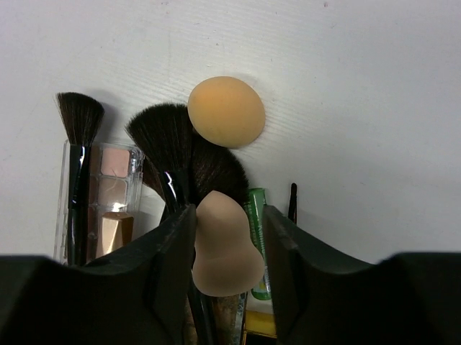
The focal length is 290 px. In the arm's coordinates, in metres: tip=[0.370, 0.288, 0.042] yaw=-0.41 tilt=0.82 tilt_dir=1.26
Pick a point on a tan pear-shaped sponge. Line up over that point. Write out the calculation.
Tan pear-shaped sponge: at (225, 248)
Spot straight below the gripper: (228, 210)
Error right in the picture: about -0.002 m
Error up in the picture: about -0.020 m
Picture right, in the arm's axes = (cos(yaw), sin(yaw)) = (cos(-0.41), sin(-0.41)) = (0.917, -0.399)
Picture up, in the arm's axes = (-sin(yaw), cos(yaw)) = (0.399, 0.917)
Move = error right * picture right + error up * picture up = -0.002 * (0.917, -0.399) + (-0.020) * (0.399, 0.917) = (-0.010, -0.018) m
Target = tip + move = (0.370, 0.288) + (-0.010, -0.018) = (0.360, 0.270) m
Distance to move = sqrt((-0.010)^2 + (-0.018)^2) = 0.021 m
Lined up to begin with (within 0.02 m)? 0.021 >= 0.02, so no
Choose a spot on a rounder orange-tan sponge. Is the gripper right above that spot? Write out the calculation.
Rounder orange-tan sponge: at (226, 111)
Spot straight below the gripper: (228, 210)
Error right in the picture: about -0.003 m
Error up in the picture: about 0.053 m
Picture right, in the arm's axes = (cos(yaw), sin(yaw)) = (cos(-0.41), sin(-0.41)) = (0.917, -0.399)
Picture up, in the arm's axes = (-sin(yaw), cos(yaw)) = (0.399, 0.917)
Move = error right * picture right + error up * picture up = -0.003 * (0.917, -0.399) + 0.053 * (0.399, 0.917) = (0.018, 0.050) m
Target = tip + move = (0.370, 0.288) + (0.018, 0.050) = (0.388, 0.338) m
Distance to move = sqrt(0.018^2 + 0.050^2) = 0.053 m
Lined up (within 0.02 m)? 0.053 >= 0.02, so no
